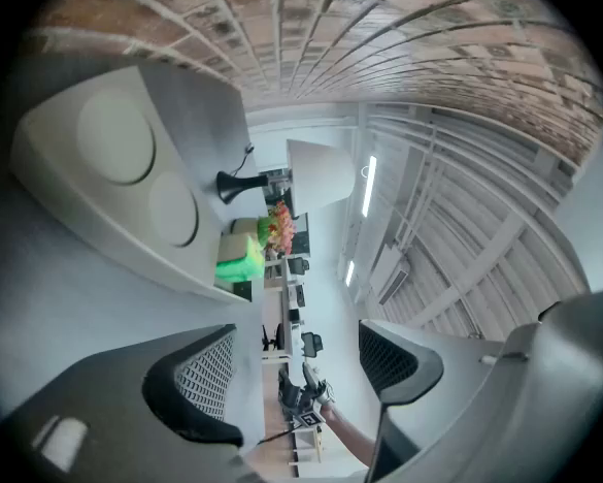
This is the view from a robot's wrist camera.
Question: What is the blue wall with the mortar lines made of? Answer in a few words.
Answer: It's reddish-brown brick, not blue.

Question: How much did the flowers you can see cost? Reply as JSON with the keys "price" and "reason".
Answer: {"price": null, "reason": "The photo doesn't show what the flowers cost."}

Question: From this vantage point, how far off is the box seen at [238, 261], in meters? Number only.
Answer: 0.25

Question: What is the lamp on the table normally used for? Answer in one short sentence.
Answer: It is used to light up the area around it.

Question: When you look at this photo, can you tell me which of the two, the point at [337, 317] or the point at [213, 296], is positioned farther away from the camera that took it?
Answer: point at [337, 317]

